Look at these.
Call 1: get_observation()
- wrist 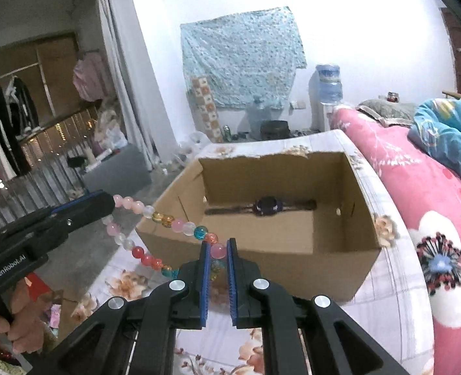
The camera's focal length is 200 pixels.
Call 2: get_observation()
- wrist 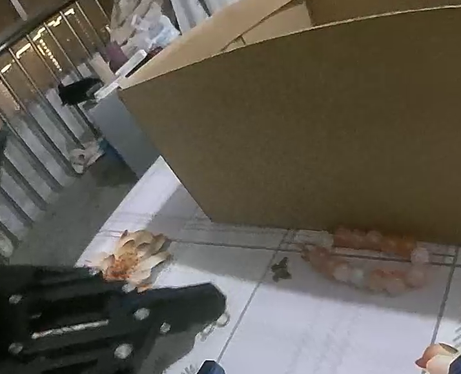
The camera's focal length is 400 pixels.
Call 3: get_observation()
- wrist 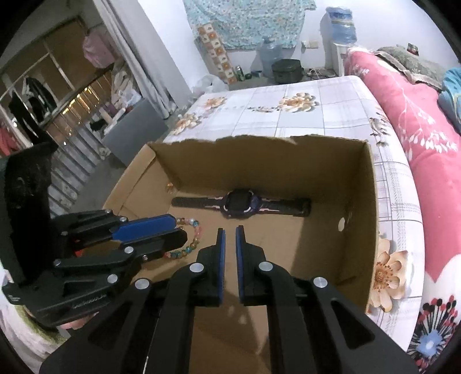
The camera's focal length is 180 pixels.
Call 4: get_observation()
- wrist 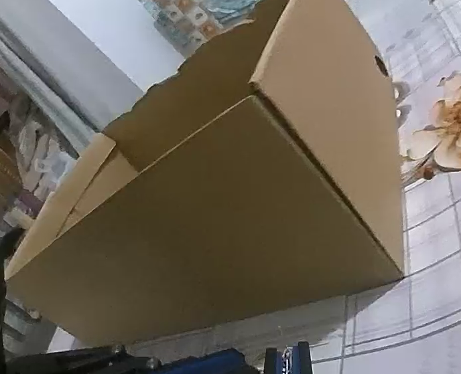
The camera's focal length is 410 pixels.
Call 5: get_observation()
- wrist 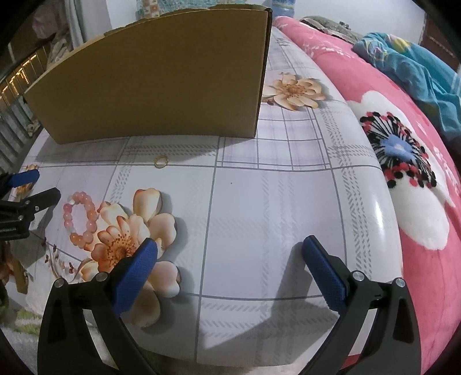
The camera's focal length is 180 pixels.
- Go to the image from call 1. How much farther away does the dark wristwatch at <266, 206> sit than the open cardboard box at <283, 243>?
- 6.6 centimeters
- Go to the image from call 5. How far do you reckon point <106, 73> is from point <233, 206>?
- 14.2 centimeters
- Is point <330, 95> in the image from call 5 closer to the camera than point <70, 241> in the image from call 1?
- Yes
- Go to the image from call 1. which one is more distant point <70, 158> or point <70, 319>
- Point <70, 158>
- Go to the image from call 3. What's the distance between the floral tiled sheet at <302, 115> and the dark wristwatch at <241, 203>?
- 24.8 centimeters
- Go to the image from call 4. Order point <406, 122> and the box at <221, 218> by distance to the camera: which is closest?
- The box at <221, 218>
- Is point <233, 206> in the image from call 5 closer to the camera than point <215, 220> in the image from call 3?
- Yes
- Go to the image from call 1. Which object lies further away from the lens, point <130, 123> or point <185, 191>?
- Point <130, 123>
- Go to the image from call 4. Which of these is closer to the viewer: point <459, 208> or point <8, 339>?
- Point <459, 208>
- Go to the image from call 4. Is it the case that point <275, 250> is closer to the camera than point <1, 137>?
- Yes
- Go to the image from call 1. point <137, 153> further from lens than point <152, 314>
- Yes
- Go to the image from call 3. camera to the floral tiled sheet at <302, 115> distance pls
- 33.4 centimeters
